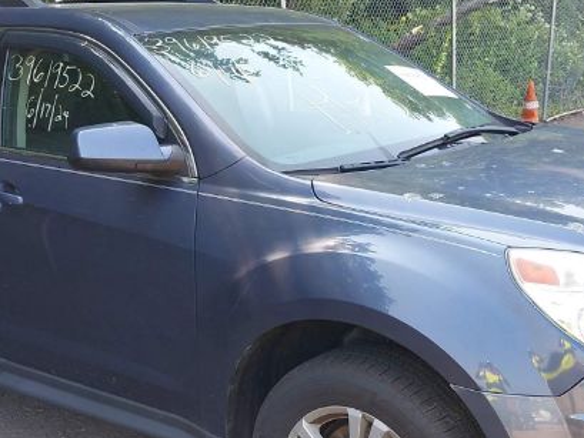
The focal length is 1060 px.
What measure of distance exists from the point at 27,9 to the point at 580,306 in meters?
2.52

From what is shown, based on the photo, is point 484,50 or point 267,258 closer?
point 267,258

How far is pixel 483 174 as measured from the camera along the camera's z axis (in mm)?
3437

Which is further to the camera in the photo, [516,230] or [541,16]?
[541,16]

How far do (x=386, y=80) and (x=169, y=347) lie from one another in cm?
150

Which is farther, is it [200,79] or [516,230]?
[200,79]

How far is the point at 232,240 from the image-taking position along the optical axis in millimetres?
3363

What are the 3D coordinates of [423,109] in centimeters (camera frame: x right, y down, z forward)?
(53, -44, 426)

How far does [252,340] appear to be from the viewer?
3.31m

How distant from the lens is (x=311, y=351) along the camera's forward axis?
345 centimetres

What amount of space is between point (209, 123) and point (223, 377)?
85cm

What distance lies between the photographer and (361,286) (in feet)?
9.92

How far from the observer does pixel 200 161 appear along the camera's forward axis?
11.5 ft

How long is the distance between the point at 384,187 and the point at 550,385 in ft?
2.76

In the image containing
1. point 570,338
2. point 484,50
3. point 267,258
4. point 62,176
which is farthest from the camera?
point 484,50

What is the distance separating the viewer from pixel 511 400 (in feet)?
9.05

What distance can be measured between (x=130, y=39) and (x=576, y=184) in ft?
5.34

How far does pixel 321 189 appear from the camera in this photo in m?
3.28

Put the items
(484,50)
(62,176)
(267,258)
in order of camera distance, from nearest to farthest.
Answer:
(267,258) < (62,176) < (484,50)

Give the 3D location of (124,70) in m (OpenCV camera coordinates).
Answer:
(-0.59, -0.52, 3.78)

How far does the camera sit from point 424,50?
13193mm

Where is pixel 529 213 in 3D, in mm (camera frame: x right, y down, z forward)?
(678, -15, 3035)

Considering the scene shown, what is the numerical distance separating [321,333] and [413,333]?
500 mm
